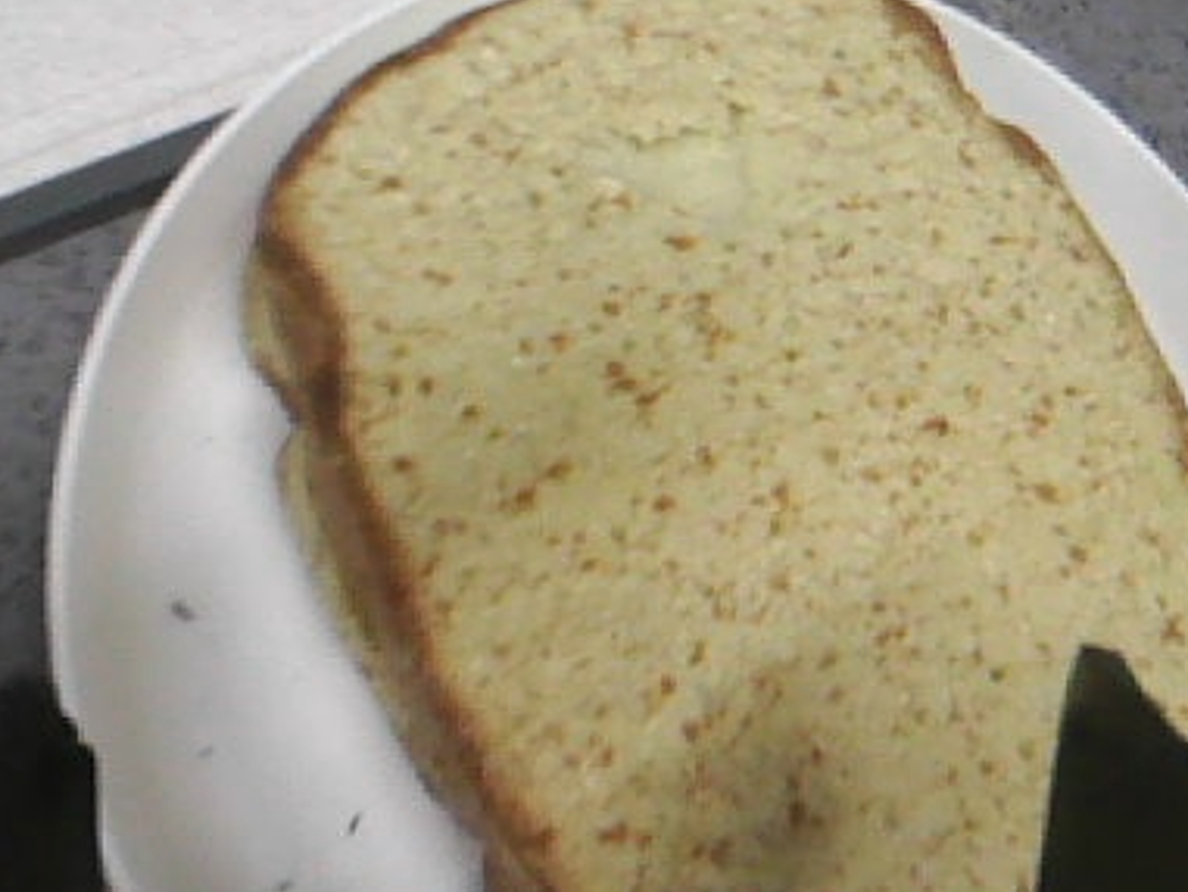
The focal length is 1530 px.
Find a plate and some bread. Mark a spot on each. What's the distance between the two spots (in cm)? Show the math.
Plate: pixel (294, 887), depth: about 18.3 cm
Bread: pixel (746, 441), depth: about 18.0 cm
Gap across the image: about 7.6 cm
Depth gap = 18.3 - 18.0 = 0.3 cm
Distance = sqrt(gap across the image^2 + depth gap^2) = sqrt(7.6^2 + 0.3^2) = 7.6 cm
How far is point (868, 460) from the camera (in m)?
0.184
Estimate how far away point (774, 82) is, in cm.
19.6
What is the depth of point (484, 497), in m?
0.171
